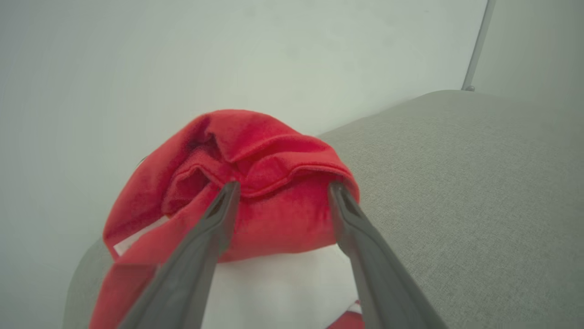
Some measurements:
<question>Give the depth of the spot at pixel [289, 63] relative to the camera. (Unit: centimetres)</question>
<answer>about 41.7 centimetres</answer>
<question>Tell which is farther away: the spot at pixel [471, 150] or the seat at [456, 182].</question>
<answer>the spot at pixel [471, 150]</answer>
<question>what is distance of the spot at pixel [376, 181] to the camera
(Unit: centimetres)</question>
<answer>about 28.5 centimetres</answer>
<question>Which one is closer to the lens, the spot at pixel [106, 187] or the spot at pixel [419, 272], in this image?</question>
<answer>the spot at pixel [419, 272]</answer>
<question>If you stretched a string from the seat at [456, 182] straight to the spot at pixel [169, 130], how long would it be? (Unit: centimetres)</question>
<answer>about 42.1 centimetres</answer>
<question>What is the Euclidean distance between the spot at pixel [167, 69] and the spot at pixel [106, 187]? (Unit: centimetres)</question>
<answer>about 21.0 centimetres</answer>
